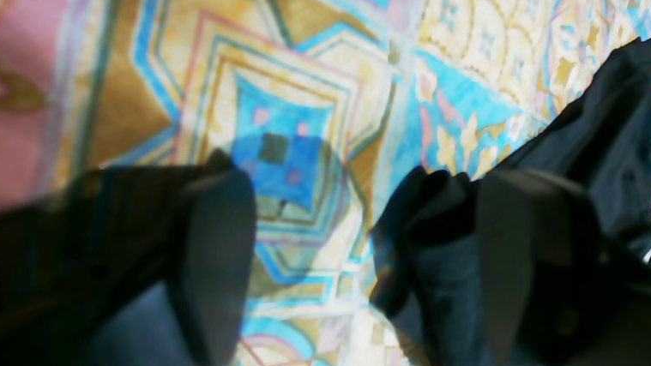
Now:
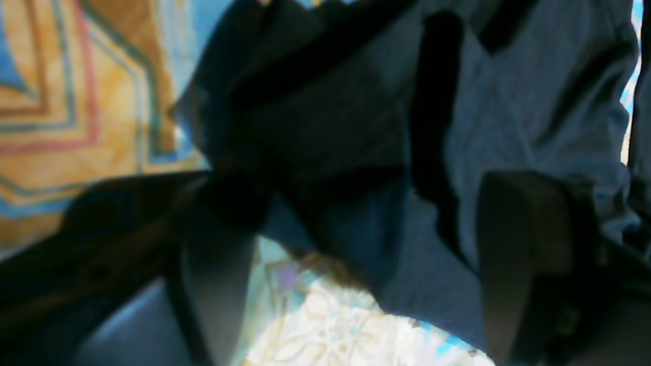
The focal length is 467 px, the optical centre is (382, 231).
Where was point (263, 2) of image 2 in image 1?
[427, 172]
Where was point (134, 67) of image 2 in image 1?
[359, 204]
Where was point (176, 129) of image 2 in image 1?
[367, 243]
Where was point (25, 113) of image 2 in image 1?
[304, 222]
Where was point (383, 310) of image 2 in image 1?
out of view
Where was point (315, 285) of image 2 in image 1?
out of view
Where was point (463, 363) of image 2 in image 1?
out of view
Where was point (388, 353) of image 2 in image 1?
out of view
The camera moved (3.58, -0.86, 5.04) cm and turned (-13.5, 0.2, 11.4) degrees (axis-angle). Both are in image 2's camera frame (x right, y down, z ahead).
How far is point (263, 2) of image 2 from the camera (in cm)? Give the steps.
In image 1: (427, 172)
Lens distortion: small
With the camera's turn undone = (427, 172) rotated by (13.5, -0.2, -11.4) degrees = (403, 47)
Parallax in x = 403 - 263 = 140 px
Pixels from centre = 403 - 382 = 21 px
Depth = (focal length · move right - pixels from centre · move ahead) / parallax = (467 · 3.58 - 21 · 5.04) / 140 = (1671.86 - 105.84) / 140 = 1566.02 / 140 = 11.2 cm
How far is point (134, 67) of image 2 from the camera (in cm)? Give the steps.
In image 1: (359, 204)
Lens distortion: small
With the camera's turn undone = (359, 204) rotated by (13.5, -0.2, -11.4) degrees = (340, 96)
Parallax in x = 340 - 134 = 206 px
Pixels from centre = 340 - 382 = -42 px
Depth = (focal length · move right - pixels from centre · move ahead) / parallax = (467 · 3.58 - (-42) · 5.04) / 206 = (1671.86 - (-211.68)) / 206 = 1883.54 / 206 = 9.1 cm
